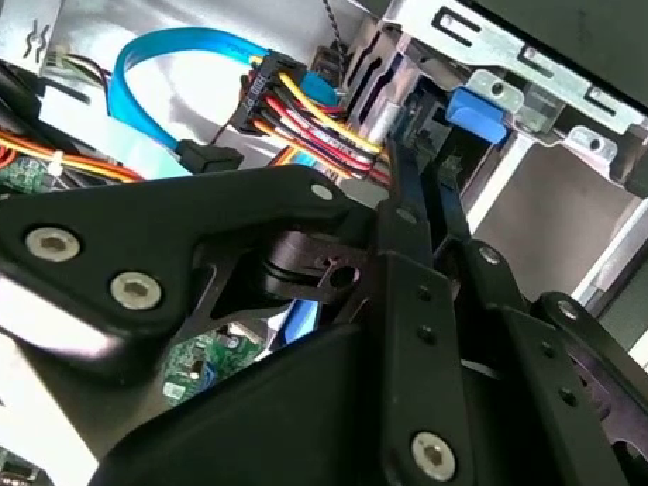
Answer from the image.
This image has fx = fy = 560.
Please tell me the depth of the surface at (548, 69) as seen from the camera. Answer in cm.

13.6 cm

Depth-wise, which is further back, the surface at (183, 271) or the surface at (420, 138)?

the surface at (420, 138)

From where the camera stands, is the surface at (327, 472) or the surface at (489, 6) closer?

the surface at (327, 472)

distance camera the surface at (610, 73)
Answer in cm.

13.4 cm

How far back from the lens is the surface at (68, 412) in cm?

6.8 cm

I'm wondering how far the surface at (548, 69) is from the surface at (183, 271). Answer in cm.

10.8 cm

